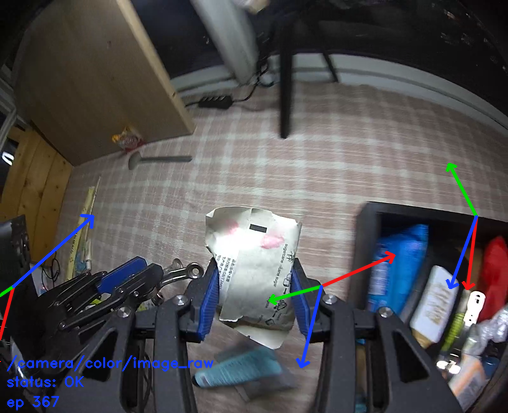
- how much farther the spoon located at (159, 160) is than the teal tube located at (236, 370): 128 mm.
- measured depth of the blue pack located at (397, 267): 138 mm.
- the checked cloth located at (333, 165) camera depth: 205 mm.
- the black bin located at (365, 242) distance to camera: 136 mm.
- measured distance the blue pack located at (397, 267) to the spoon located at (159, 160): 347 mm.
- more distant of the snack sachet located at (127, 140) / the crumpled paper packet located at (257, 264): The snack sachet.
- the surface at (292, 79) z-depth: 173 mm.
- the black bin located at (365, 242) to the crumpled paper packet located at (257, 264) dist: 93 mm.
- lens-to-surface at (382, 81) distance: 212 mm.
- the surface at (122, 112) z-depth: 237 mm.
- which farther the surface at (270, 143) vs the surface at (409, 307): The surface at (270, 143).
